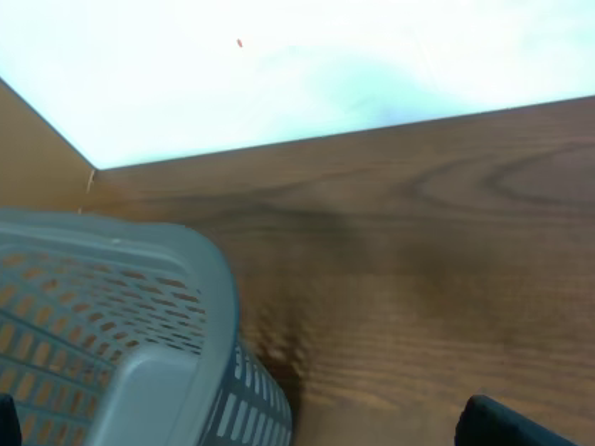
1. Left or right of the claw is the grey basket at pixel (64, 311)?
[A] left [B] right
A
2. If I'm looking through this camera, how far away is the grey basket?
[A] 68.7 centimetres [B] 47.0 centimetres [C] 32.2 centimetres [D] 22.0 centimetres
B
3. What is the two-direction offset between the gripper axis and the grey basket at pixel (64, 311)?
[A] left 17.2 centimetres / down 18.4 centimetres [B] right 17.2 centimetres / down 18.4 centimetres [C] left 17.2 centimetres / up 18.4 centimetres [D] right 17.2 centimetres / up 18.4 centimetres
A
